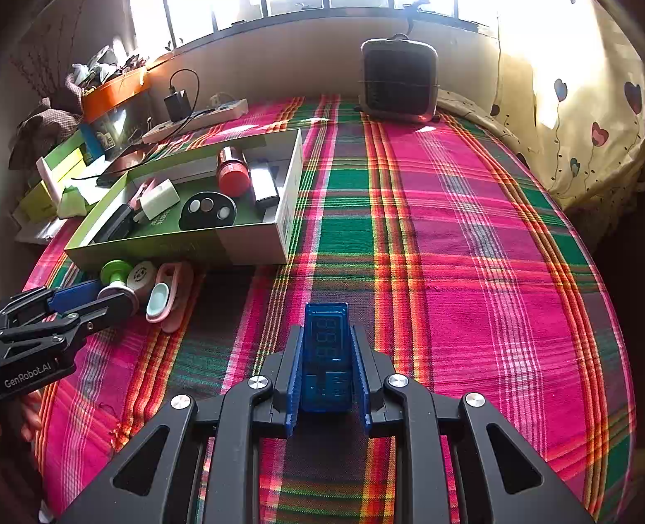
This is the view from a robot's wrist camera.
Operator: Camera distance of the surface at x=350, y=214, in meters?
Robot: 0.19 meters.
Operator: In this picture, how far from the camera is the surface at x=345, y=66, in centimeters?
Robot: 43 centimeters.
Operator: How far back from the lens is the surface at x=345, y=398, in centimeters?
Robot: 10 centimeters.
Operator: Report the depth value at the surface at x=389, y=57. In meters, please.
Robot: 0.26 meters.
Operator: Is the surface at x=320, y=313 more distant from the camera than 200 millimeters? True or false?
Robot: False.
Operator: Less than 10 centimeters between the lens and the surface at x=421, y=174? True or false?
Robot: False.
